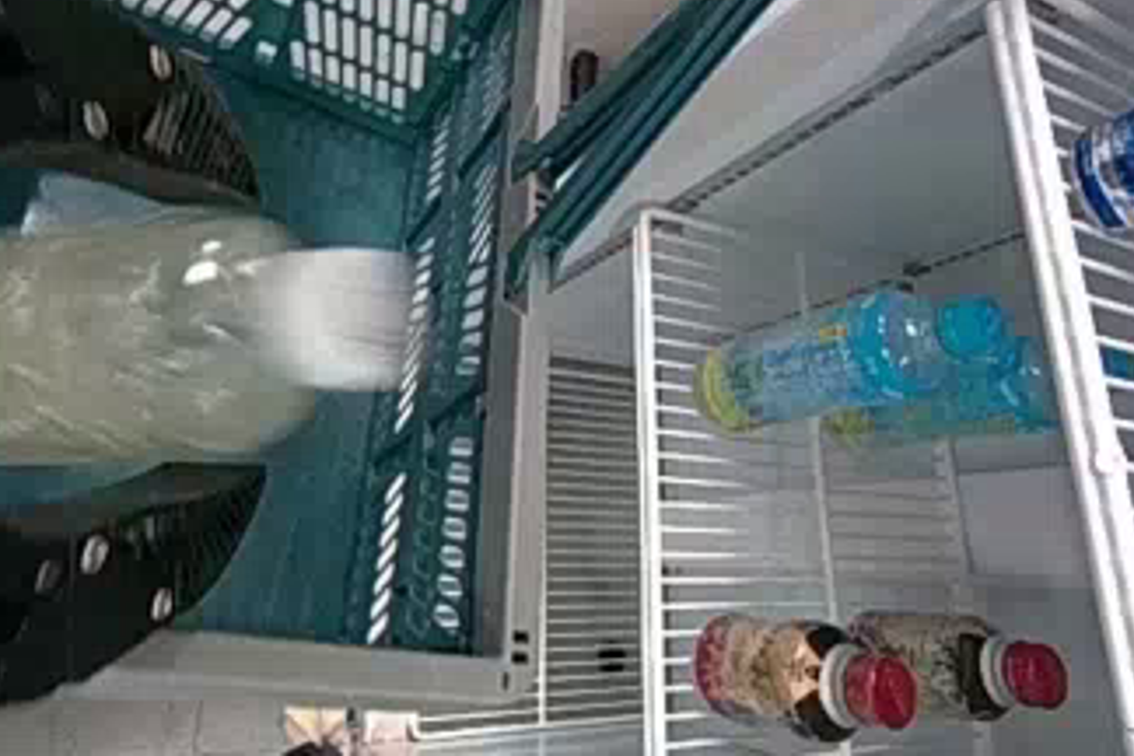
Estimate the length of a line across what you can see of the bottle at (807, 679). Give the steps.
True size ~ 13.1 cm
Opposite edges: (694, 652), (915, 705)
Size in the image = sqrt((915 - 694)**2 + (705 - 652)**2) = 227 px
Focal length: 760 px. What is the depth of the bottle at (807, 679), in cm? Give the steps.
Distance = focal length * true size / size in the image = 760 * 13.1 / 227 = 43.9 cm
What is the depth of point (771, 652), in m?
0.451
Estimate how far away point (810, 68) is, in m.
0.431
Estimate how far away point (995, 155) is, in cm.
50.6
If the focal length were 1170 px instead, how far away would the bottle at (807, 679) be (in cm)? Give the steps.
Distance = focal length * true size / size in the image = 1170 * 13.1 / 227 = 67.5 cm
